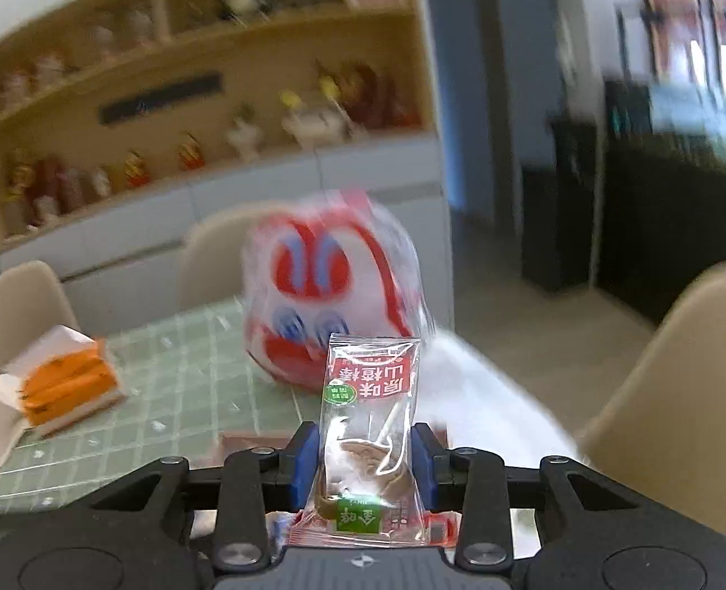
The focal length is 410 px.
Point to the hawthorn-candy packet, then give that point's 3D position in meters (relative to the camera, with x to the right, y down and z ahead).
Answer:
[366,426], at (0.001, 0.045, 0.140)

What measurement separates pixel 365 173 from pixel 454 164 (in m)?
1.82

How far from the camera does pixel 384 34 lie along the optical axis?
137.0cm

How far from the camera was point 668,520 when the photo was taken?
0.05 metres

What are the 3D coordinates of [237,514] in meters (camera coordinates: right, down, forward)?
(-0.022, 0.038, 0.064)

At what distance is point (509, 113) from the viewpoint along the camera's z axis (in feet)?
8.57

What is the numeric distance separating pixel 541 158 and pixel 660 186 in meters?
0.94

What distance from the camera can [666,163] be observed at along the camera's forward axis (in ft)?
4.68

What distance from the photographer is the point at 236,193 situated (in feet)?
4.14

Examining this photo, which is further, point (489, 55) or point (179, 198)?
point (489, 55)

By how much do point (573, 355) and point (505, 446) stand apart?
158.0 cm

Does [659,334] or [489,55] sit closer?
[659,334]

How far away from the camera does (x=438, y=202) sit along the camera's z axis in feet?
4.69

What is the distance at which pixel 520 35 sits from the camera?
2.22m

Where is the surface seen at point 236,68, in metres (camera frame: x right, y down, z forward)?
(-0.459, -0.847, 1.325)

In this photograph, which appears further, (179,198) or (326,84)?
(326,84)

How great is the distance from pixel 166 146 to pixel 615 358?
6.778 ft

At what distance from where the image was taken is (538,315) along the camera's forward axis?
201.7 cm
